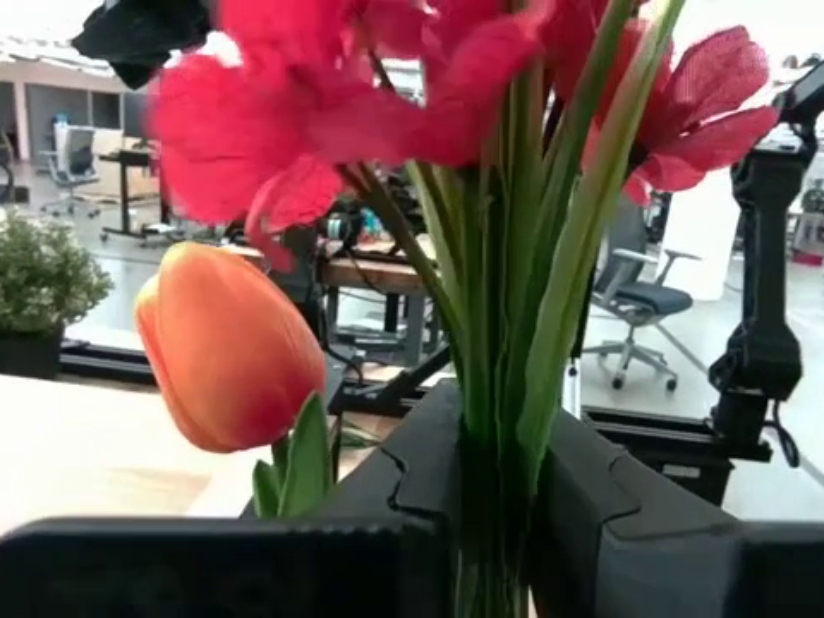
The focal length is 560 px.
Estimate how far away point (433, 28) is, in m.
0.08
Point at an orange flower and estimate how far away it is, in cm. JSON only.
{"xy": [236, 357], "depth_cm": 9.9}
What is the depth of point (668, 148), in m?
0.09
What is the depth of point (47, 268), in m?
0.64
